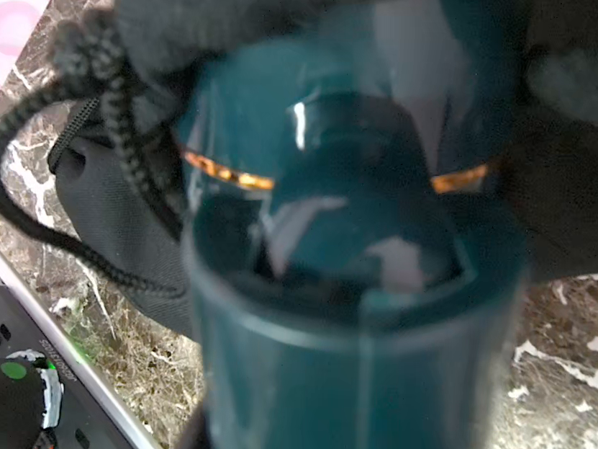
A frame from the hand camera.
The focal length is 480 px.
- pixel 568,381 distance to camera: 21 cm
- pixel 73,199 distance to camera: 26 cm
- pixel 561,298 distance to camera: 22 cm
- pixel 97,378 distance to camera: 35 cm
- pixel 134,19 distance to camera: 6 cm
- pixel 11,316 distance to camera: 39 cm
